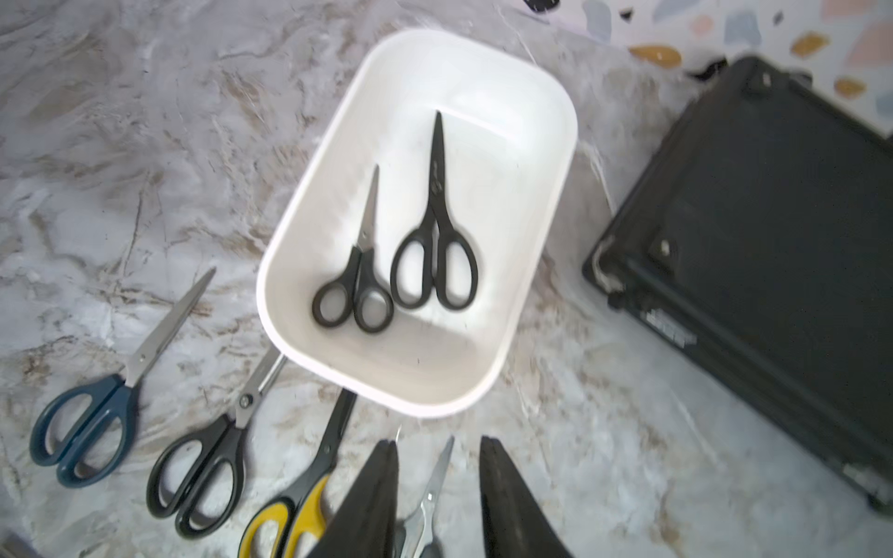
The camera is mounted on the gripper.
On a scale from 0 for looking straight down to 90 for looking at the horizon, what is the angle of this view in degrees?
12°

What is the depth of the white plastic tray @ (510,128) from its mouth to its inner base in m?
0.066 meters

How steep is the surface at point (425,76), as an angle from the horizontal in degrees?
86°

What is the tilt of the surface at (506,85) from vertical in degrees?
1°

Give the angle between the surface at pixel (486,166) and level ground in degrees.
1°

